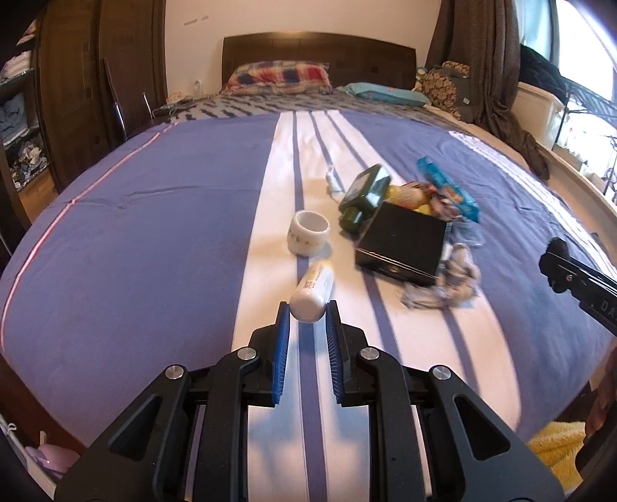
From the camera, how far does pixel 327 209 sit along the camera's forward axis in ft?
0.84

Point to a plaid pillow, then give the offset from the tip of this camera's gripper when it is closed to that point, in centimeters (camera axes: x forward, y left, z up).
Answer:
(278, 77), offset (100.2, 18.4, 104.8)

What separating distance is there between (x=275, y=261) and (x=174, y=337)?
101 mm

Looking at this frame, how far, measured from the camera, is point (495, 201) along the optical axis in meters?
0.30

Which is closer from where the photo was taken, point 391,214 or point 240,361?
point 240,361

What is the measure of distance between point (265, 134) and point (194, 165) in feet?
0.67

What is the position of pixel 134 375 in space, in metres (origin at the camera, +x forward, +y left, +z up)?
(0.112, 0.119, -0.086)

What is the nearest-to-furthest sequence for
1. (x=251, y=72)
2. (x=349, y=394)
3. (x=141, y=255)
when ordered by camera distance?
(x=349, y=394)
(x=141, y=255)
(x=251, y=72)

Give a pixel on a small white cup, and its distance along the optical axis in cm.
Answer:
[309, 233], 18.0 cm

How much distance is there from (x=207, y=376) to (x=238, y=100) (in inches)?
51.61

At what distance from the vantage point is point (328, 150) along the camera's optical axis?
408mm

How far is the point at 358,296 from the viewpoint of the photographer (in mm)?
170

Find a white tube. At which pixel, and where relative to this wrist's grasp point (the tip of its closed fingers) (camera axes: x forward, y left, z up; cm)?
(311, 290), offset (-0.8, -0.1, 1.3)

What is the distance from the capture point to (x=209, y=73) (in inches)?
52.93

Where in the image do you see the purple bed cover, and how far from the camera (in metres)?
(135,232), 0.222 metres

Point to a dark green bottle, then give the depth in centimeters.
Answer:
(366, 195), 21.7 centimeters

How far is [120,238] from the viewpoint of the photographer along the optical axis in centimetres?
21.3

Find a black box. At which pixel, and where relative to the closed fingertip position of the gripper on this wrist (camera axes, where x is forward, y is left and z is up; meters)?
(403, 243), offset (0.051, -0.076, 0.039)

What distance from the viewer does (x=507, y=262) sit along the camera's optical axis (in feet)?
0.64

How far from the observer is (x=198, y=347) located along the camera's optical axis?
5.33 inches

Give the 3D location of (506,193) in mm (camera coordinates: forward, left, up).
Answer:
(360, -414, 117)

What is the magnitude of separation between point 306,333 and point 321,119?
2.066 ft
